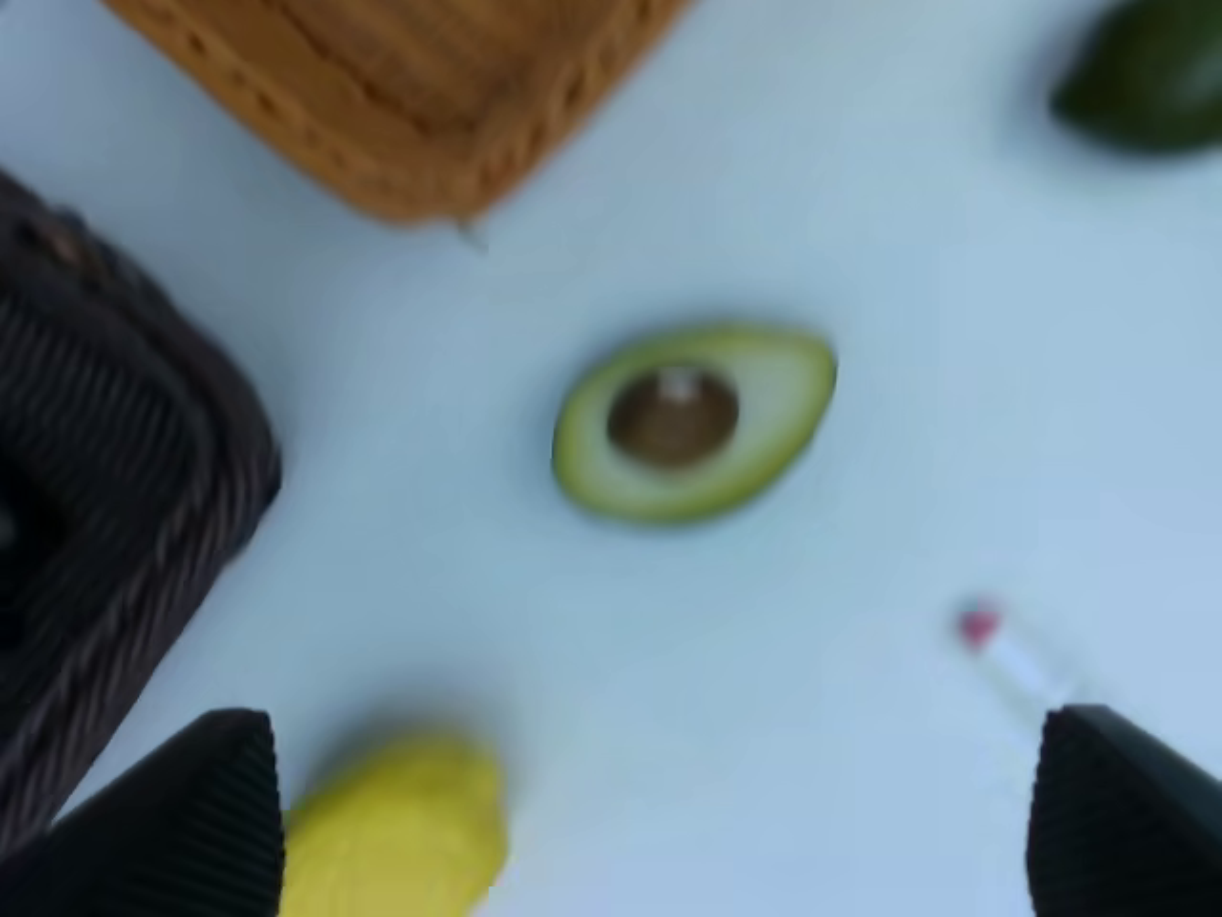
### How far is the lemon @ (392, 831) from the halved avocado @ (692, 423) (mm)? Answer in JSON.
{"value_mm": 146}

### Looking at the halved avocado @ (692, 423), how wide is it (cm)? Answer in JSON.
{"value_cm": 8.0}

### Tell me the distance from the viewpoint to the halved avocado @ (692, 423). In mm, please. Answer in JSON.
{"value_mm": 338}

